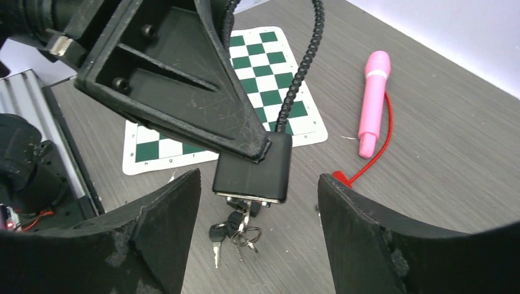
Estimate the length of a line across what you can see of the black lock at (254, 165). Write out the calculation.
Actual size ≈ 3.2 cm
Endpoints: (218, 161), (289, 169)
Apparent size = √((289 - 218)² + (169 - 161)²) = 71 px
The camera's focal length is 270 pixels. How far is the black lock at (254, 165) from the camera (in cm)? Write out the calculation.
Depth = focal length × actual size / apparent size = 270 × 3.2 / 71 = 12.2 cm
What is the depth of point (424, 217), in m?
0.371
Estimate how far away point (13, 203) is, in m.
0.319
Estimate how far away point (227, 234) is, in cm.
34.7
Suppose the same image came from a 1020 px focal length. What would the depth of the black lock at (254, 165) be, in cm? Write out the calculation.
Depth = focal length × actual size / apparent size = 1020 × 3.2 / 71 = 46.0 cm
